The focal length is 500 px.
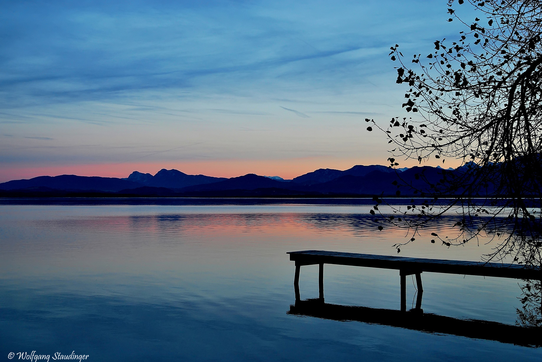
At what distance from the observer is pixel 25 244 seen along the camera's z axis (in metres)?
43.5

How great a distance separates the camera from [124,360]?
1364 cm

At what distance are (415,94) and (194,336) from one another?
1011 centimetres

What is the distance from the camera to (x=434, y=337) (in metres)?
16.0

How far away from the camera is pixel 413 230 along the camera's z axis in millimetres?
63000

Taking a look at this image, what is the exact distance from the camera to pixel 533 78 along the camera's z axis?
35.9 feet

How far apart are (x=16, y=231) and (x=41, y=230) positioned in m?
2.59

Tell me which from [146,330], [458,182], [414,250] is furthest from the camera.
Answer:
[414,250]

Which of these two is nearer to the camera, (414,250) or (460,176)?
(460,176)

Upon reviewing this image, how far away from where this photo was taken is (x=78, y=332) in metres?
16.1

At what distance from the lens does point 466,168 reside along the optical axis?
11.2 meters

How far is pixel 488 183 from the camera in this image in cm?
1130

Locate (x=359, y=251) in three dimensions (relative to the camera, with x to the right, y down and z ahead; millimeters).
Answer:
(6766, 5390, 38281)

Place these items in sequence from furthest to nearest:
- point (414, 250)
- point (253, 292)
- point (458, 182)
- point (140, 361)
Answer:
point (414, 250)
point (253, 292)
point (140, 361)
point (458, 182)

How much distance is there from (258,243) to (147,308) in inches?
1011

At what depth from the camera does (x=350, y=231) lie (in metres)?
58.7

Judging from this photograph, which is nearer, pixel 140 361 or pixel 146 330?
pixel 140 361

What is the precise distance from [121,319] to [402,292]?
11.3 m

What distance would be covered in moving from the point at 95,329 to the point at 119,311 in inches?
102

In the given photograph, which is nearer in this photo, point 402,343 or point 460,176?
point 460,176

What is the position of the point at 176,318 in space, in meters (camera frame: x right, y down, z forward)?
(-3.40, 4.94, 18.03)

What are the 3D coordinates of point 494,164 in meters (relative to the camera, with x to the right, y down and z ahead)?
(4.83, -0.36, 10.85)

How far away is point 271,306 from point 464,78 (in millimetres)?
12618
